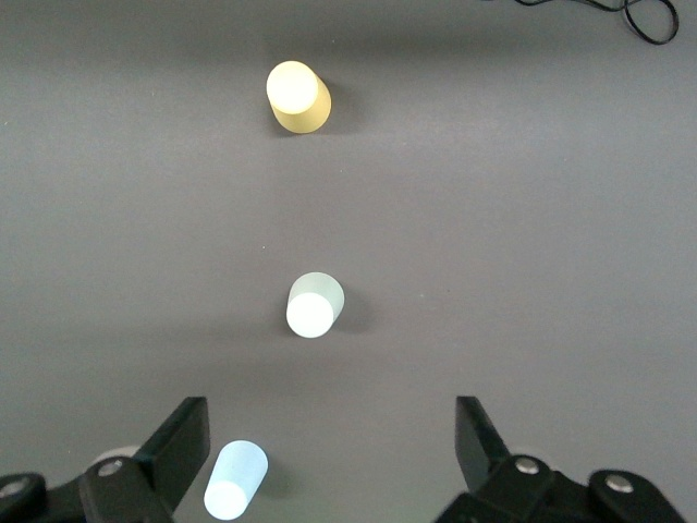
Give a pixel on a blue cup, and its distance along the optical axis in cm. (Use "not visible" if it's out of view.)
(236, 479), 55.1 cm

Give the pixel coordinates of a green cup. (Use "not visible" if it's out of view.)
(314, 306)

